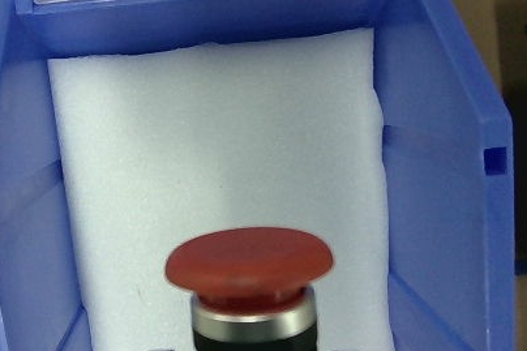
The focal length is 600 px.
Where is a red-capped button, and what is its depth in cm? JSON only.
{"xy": [244, 270], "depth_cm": 13.9}
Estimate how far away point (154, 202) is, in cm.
32.9
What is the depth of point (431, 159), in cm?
26.7
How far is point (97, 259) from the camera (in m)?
0.332
